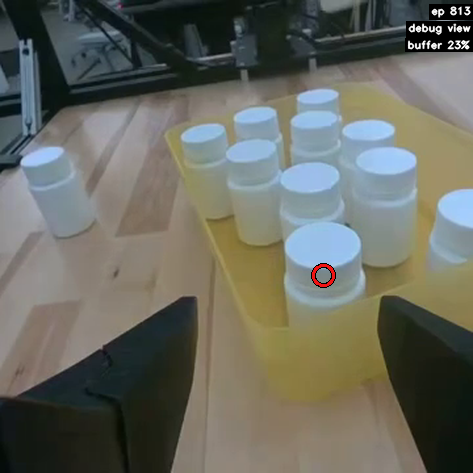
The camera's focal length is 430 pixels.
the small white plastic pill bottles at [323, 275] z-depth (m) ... 0.189
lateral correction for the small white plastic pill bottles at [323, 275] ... right
